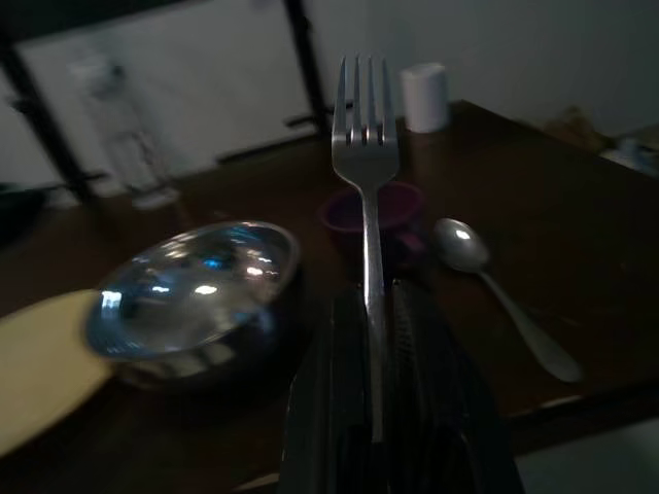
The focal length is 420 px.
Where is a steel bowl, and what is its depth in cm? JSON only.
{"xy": [200, 306], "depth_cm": 34.6}
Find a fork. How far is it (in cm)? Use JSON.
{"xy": [365, 156], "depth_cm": 14.2}
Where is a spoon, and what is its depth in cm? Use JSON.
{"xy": [463, 251], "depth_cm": 36.0}
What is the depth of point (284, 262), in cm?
32.6
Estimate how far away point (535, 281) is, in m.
0.33
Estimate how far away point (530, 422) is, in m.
0.24
